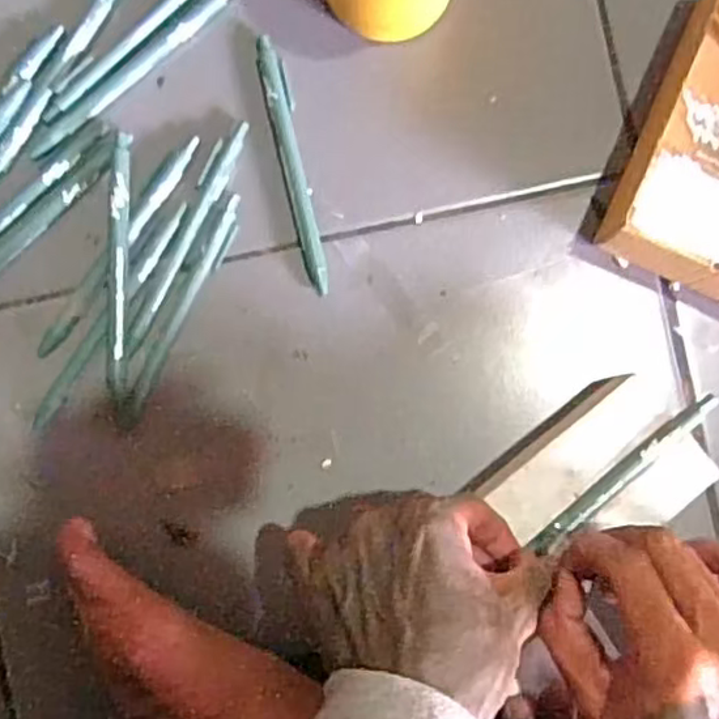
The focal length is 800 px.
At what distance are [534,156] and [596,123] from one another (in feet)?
0.129

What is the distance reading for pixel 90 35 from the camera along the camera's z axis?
453 millimetres

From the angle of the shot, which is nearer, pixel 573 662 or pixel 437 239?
pixel 573 662

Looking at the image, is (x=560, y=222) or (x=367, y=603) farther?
(x=560, y=222)

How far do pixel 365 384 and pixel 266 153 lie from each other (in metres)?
0.139

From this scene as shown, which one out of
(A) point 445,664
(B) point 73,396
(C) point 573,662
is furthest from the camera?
(B) point 73,396

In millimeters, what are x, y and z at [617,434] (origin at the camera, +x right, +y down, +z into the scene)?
(133, 39, 404)

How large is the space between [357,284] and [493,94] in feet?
0.435

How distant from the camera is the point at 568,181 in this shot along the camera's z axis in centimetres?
44.9

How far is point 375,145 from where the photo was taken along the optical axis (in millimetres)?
455

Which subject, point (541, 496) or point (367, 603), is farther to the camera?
point (541, 496)

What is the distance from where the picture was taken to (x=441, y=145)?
1.496ft

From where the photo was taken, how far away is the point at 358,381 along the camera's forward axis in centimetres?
44.9

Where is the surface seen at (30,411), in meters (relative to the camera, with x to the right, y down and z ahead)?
(-0.179, 0.029, 0.448)

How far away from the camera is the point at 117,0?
0.456 metres

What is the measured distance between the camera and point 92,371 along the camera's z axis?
446mm

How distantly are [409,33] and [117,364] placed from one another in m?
0.243

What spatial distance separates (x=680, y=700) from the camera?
30.6 centimetres

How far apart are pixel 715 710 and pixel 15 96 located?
0.453 meters

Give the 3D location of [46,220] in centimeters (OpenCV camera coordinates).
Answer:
(-16.9, -7.5, 44.9)

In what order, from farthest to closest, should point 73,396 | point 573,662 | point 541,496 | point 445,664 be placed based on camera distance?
point 73,396, point 541,496, point 573,662, point 445,664

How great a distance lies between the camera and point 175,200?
1.475 feet

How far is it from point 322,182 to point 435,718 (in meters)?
0.287
